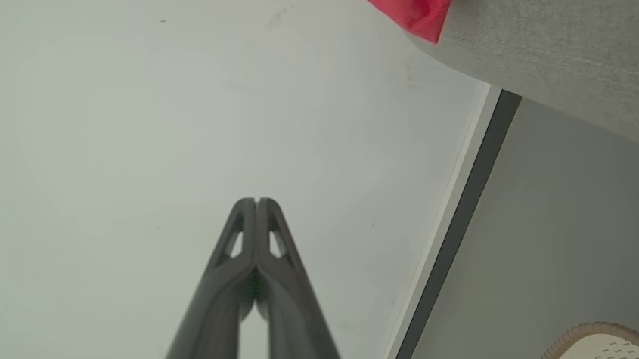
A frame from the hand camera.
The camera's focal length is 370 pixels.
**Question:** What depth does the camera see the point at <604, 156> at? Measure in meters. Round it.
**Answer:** 0.54 m

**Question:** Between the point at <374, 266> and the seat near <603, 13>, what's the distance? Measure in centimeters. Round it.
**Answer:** 65 cm

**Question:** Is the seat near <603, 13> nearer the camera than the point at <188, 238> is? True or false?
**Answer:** true

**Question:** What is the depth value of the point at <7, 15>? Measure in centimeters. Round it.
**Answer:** 45 cm

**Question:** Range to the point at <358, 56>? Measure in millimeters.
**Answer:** 584 mm

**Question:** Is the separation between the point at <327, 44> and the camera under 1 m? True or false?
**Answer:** true

